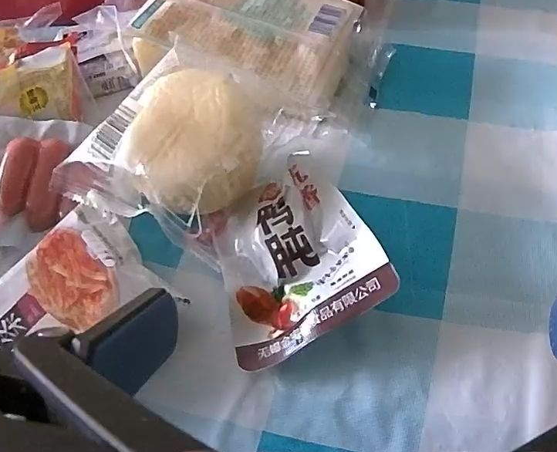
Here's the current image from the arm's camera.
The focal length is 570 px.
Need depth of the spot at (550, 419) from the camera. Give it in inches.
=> The depth is 6.6 inches.
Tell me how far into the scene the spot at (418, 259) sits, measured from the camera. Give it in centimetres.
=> 21.2 centimetres.
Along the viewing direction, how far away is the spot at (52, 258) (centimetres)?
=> The spot at (52, 258) sits about 21.4 centimetres away.
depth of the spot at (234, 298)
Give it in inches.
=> It's 8.3 inches away.
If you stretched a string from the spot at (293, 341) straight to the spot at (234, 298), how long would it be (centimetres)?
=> Close to 2.9 centimetres.
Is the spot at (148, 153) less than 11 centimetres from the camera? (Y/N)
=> N
